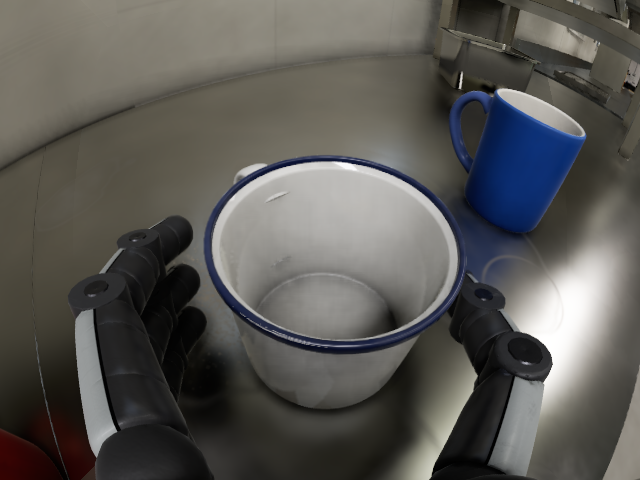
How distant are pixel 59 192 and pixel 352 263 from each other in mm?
295

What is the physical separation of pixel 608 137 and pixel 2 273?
1018 millimetres

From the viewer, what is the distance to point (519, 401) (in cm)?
6.2

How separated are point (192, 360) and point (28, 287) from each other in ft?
0.507

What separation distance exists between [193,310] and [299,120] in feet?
0.874

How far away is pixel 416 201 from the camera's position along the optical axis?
0.123 metres

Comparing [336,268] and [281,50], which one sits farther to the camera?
[281,50]

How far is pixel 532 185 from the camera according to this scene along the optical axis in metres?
0.188

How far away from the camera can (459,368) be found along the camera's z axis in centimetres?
14.7

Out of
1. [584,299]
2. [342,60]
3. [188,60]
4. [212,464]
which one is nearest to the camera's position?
[212,464]

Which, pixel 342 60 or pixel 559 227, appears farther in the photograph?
pixel 342 60

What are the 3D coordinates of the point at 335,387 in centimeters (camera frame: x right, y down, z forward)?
(0.6, 5.3, 10.4)

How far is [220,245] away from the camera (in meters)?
0.100

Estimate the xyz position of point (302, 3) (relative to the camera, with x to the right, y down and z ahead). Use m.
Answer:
(-0.030, -0.410, 0.439)

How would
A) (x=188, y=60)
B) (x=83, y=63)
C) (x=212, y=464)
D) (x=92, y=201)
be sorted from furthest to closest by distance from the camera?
(x=188, y=60), (x=83, y=63), (x=92, y=201), (x=212, y=464)

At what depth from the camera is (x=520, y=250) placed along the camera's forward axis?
0.211 meters

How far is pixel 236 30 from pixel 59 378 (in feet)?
1.636

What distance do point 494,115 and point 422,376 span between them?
0.182 metres

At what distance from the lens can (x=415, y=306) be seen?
13.6cm

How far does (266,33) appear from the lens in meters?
0.442

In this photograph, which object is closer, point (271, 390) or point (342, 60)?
point (271, 390)

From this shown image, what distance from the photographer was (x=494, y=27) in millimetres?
821

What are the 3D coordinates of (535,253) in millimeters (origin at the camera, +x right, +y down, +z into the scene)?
(171, 11, 210)
